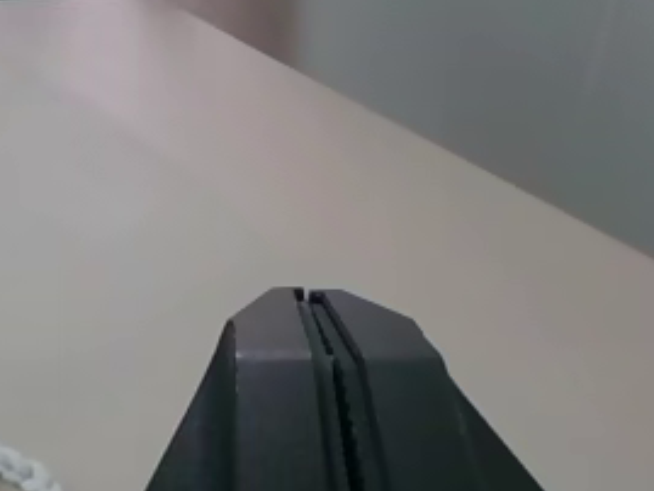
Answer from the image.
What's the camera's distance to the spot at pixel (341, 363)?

Around 3.0 inches.

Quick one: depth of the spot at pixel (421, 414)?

That's 2.9 inches.

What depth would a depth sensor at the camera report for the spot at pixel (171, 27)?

31.7 inches.

